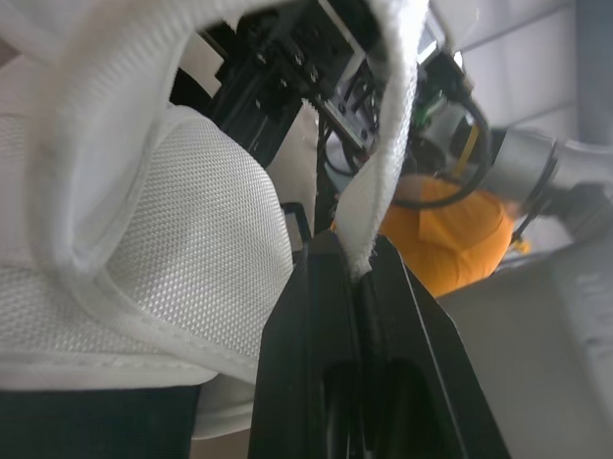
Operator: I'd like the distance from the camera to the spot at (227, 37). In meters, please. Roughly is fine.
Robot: The spot at (227, 37) sits 0.17 m from the camera.
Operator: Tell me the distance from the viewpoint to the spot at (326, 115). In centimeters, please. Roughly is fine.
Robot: The spot at (326, 115) sits 18 cm from the camera.
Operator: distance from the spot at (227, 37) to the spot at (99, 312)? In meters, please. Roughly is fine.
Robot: The real-world distance between the spot at (227, 37) and the spot at (99, 312) is approximately 0.14 m.
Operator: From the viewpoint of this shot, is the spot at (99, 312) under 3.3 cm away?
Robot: no
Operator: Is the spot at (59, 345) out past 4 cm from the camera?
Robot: yes
